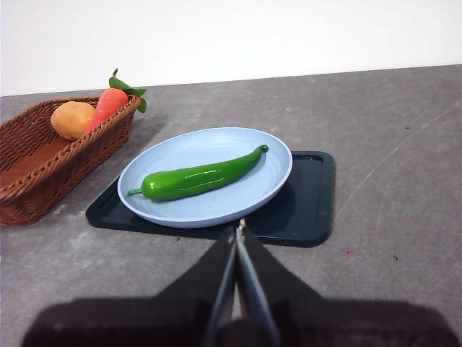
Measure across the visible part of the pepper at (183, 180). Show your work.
Actual span ≈ 15.3 cm
Opposite edges: (129, 195), (258, 162)
Span in pixels = √((258 - 129)² + (195 - 162)²) = 133 px
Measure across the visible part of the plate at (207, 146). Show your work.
Actual span ≈ 18.9 cm
Opposite edges: (118, 195), (291, 160)
Span in pixels = √((291 - 118)² + (195 - 160)²) = 177 px
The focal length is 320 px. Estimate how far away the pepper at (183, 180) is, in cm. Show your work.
Distance = focal length × actual span / span in pixels = 320 × 15.3 / 133 = 36.8 cm
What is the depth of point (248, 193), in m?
0.362
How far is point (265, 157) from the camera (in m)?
0.401
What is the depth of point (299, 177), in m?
0.384
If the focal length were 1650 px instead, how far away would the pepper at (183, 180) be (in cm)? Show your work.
Distance = focal length × actual span / span in pixels = 1650 × 15.3 / 133 = 189.8 cm
